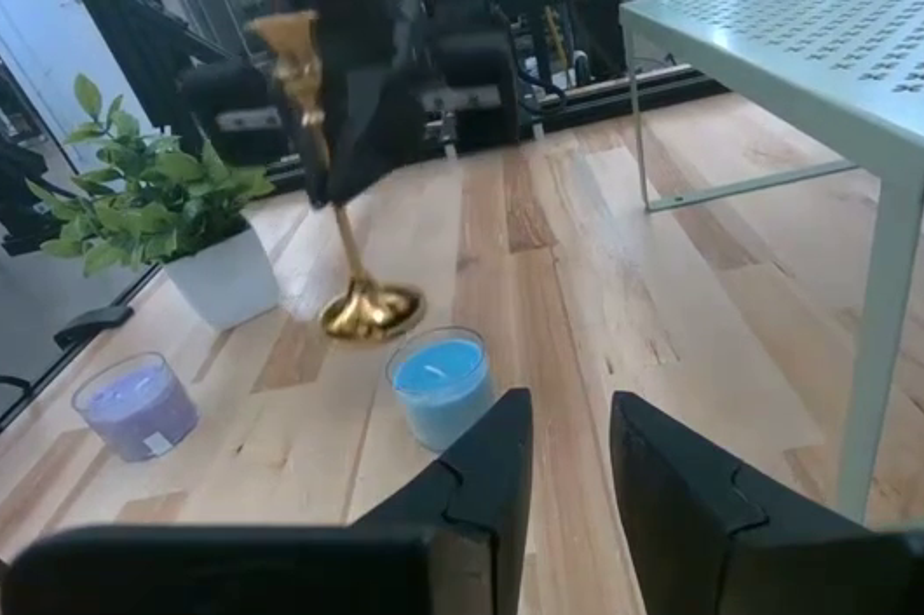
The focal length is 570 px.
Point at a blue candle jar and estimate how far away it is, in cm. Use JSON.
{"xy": [438, 368], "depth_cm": 28.5}
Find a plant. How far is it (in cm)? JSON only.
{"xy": [152, 223], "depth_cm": 35.3}
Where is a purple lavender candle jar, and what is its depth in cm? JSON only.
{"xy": [131, 401], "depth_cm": 32.7}
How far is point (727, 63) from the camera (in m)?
0.21
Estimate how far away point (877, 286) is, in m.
0.14
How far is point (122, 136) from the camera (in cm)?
36.4
